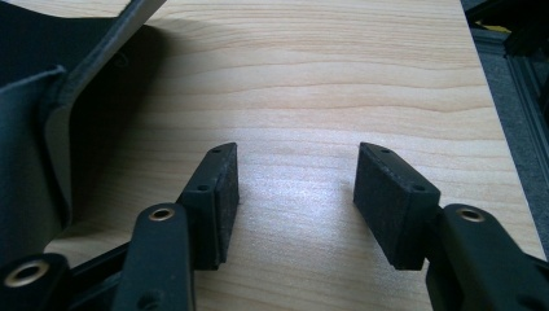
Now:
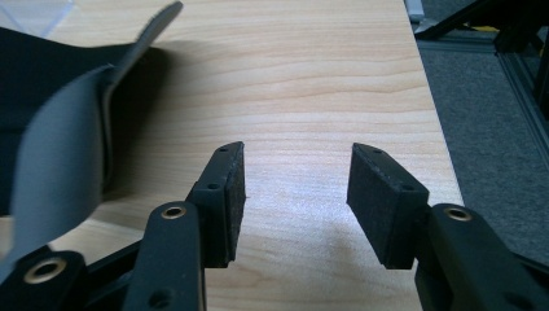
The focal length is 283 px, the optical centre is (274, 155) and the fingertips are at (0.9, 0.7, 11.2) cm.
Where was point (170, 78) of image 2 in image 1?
[166, 68]
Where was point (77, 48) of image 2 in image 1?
[50, 17]
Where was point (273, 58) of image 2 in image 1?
[299, 54]
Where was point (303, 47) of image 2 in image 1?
[337, 42]
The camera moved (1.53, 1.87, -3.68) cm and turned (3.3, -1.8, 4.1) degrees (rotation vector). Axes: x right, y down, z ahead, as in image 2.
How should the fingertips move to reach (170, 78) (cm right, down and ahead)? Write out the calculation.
Same point in image 1: (166, 68)
Lens distortion: small
Without the rotation = (166, 68) rotated by (-3.3, 1.8, -4.1) degrees = (172, 94)
Parallax in y = 94 - 78 = 16 px
Pixels from centre = 94 - 155 = -61 px
Depth = (focal length * move down - pixels from centre * move ahead) / parallax = (283 * 1.87 - (-61) * (-3.68)) / 16 = (529.21 - 224.48) / 16 = 304.73 / 16 = 19.0 cm
Right of the camera = (x - centre x) * depth / focal length = (170 - 274) * 19.0 / 283 = -7.0 cm
Down from the camera = (y - centre y) * depth / focal length = (78 - 155) * 19.0 / 283 = -5.2 cm
Offset = (right, down, depth) - fingertips = (-7.0, -5.2, 19.0) - (0.9, 0.7, 11.2) = (-7.9, -5.9, 7.8) cm
Between the fingers? no
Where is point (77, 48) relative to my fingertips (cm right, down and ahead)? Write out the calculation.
Same point in image 1: (50, 17)
Lens distortion: small
Without the rotation = (50, 17) rotated by (-3.3, 1.8, -4.1) degrees = (61, 55)
Parallax in x = 61 - 77 = -16 px
Pixels from centre = 61 - 274 = -213 px
Depth = (focal length * move right - pixels from centre * move ahead) / parallax = (283 * 1.53 - (-213) * (-3.68)) / (-16) = (432.99 - 783.84) / (-16) = -350.85 / (-16) = 21.9 cm
Right of the camera ≈ -15.5 cm
Down from the camera ≈ -8.4 cm
Offset = (right, down, depth) - fingertips = (-15.5, -8.4, 21.9) - (0.9, 0.7, 11.2) = (-16.4, -9.1, 10.7) cm
Between the fingers? no
